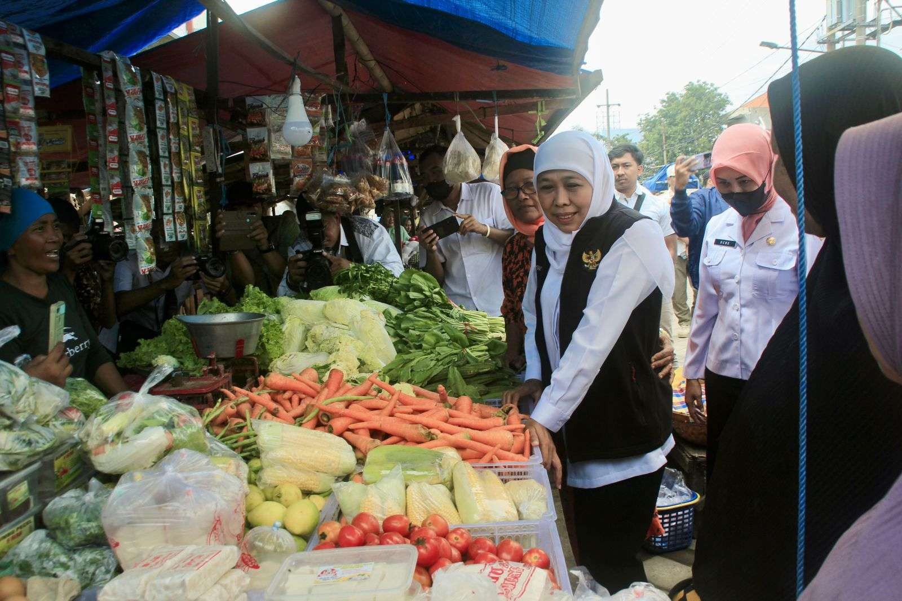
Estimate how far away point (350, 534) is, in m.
1.627
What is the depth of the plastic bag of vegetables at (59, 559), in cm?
143.0
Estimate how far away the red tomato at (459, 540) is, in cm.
168.9
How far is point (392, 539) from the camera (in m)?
1.630
